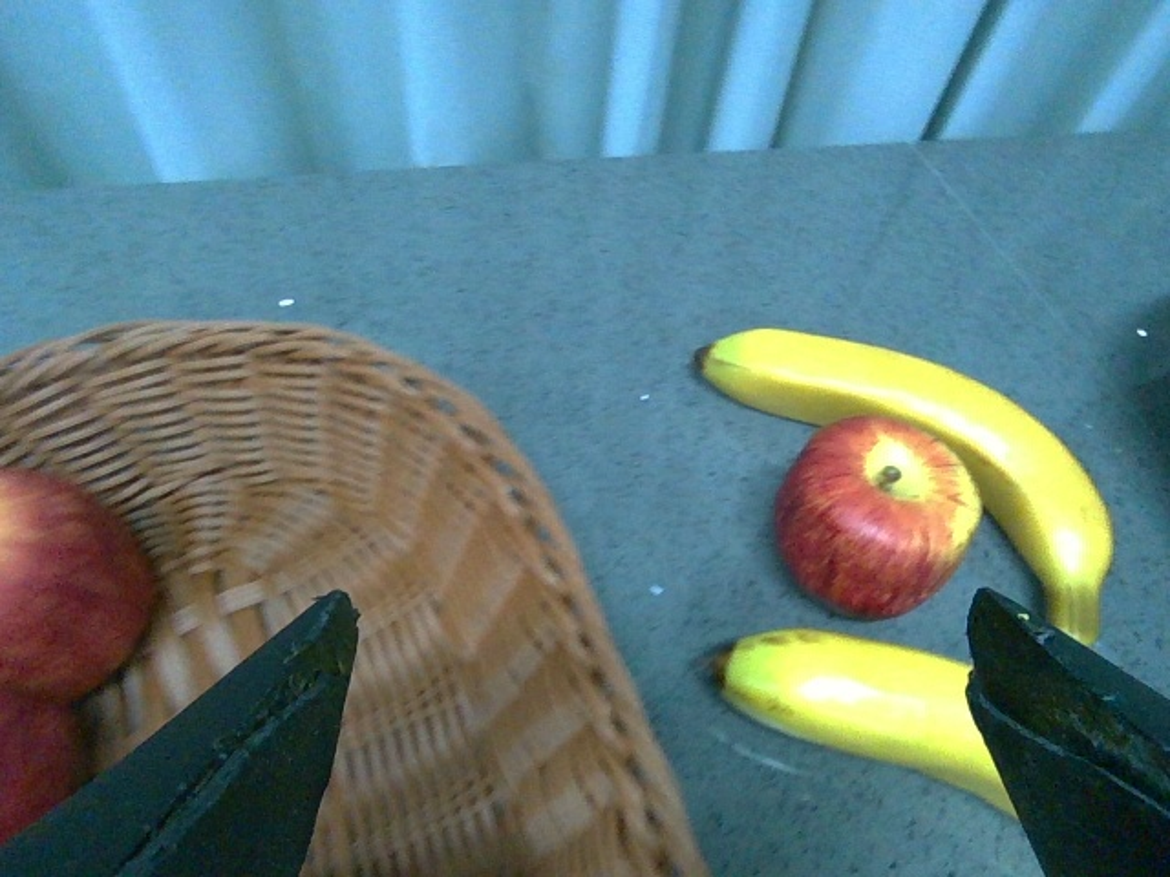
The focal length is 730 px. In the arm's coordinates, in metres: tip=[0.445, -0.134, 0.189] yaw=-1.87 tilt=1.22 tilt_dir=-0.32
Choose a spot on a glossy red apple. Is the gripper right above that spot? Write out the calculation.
Glossy red apple: pixel (42, 753)
Spot straight below the gripper: (576, 813)
Error right in the picture ≈ -0.137 m
Error up in the picture ≈ 0.009 m
Picture right, in the arm's axes = (cos(yaw), sin(yaw)) = (cos(-1.87), sin(-1.87)) = (-0.295, -0.956)
Picture up, in the arm's axes = (-sin(yaw), cos(yaw)) = (0.956, -0.295)
Move = error right · picture right + error up · picture up = -0.137 · (-0.295, -0.956) + 0.009 · (0.956, -0.295) = (0.049, 0.128) m
New position = tip + move = (0.445, -0.134) + (0.049, 0.128) = (0.494, -0.006) m
Length of the move = √(0.049² + 0.128²) = 0.137 m
Lined up (within 0.02 m)? 0.137 ≥ 0.02, so no
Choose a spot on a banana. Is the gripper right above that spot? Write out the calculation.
Banana: pixel (867, 698)
Spot straight below the gripper: (576, 813)
Error right in the picture ≈ 0.094 m
Error up in the picture ≈ 0.038 m
Picture right, in the arm's axes = (cos(yaw), sin(yaw)) = (cos(-1.87), sin(-1.87)) = (-0.295, -0.956)
Picture up, in the arm's axes = (-sin(yaw), cos(yaw)) = (0.956, -0.295)
Move = error right · picture right + error up · picture up = 0.094 · (-0.295, -0.956) + 0.038 · (0.956, -0.295) = (0.009, -0.101) m
New position = tip + move = (0.445, -0.134) + (0.009, -0.101) = (0.454, -0.235) m
Length of the move = √(0.009² + (-0.101)²) = 0.101 m
Lined up (within 0.02 m)? 0.101 ≥ 0.02, so no
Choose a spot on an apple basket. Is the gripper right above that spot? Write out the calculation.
Apple basket: pixel (286, 464)
Spot straight below the gripper: (576, 813)
Error right in the picture ≈ -0.110 m
Error up in the picture ≈ 0.122 m
Picture right, in the arm's axes = (cos(yaw), sin(yaw)) = (cos(-1.87), sin(-1.87)) = (-0.295, -0.956)
Picture up, in the arm's axes = (-sin(yaw), cos(yaw)) = (0.956, -0.295)
Move = error right · picture right + error up · picture up = -0.110 · (-0.295, -0.956) + 0.122 · (0.956, -0.295) = (0.149, 0.069) m
New position = tip + move = (0.445, -0.134) + (0.149, 0.069) = (0.594, -0.065) m
Length of the move = √(0.149² + 0.069²) = 0.164 m
Lined up (within 0.02 m)? 0.164 ≥ 0.02, so no
